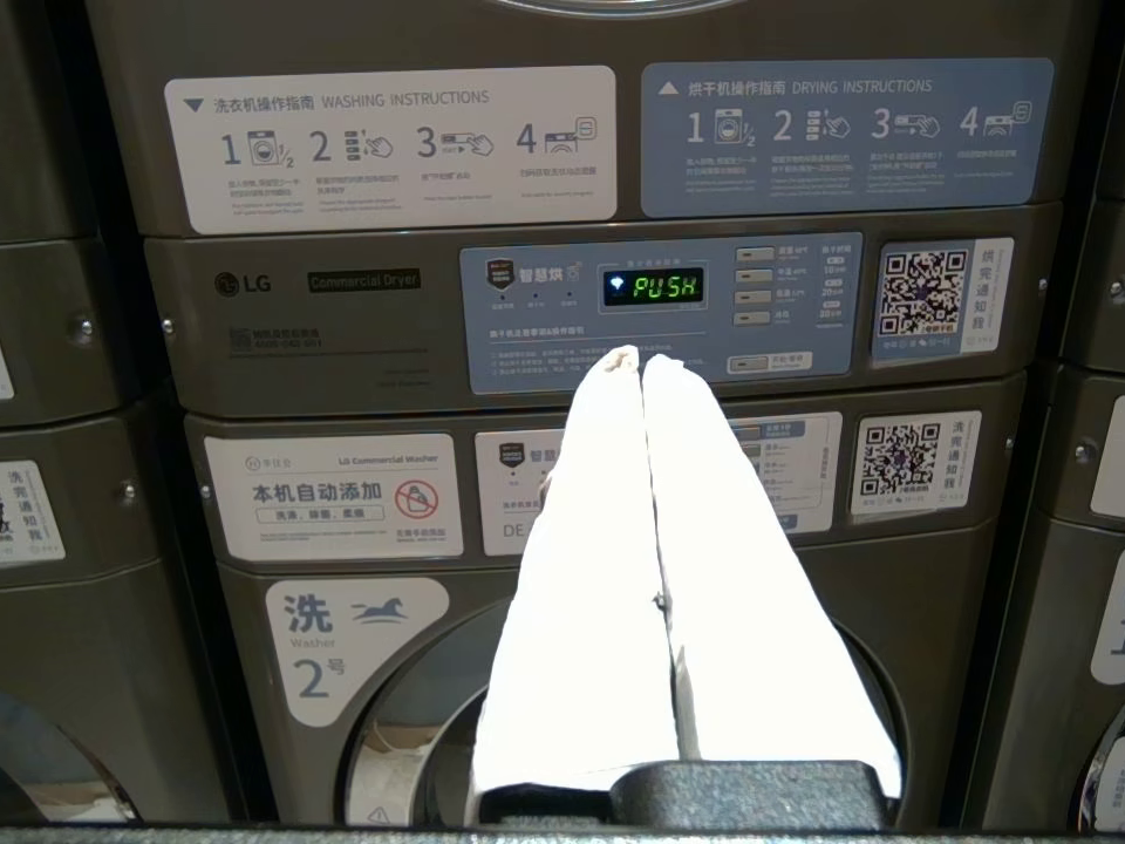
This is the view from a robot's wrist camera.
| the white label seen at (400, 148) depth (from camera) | 490 millimetres. |
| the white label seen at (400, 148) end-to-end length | 278 millimetres. |
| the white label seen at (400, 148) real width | 94 millimetres. |
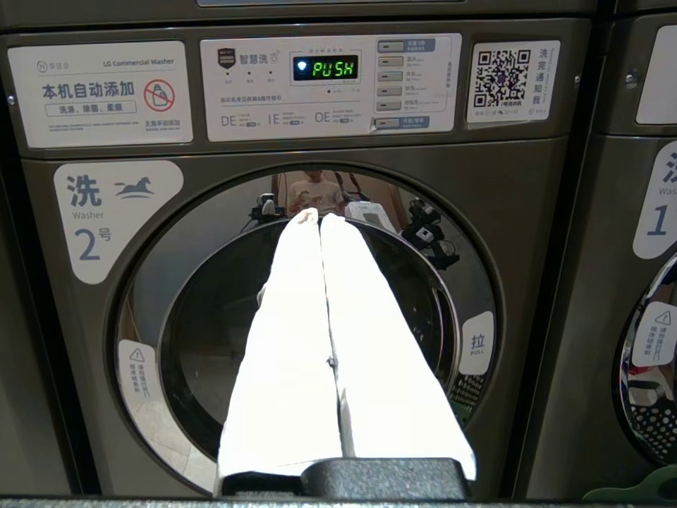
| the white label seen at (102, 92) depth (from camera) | 495 millimetres. |
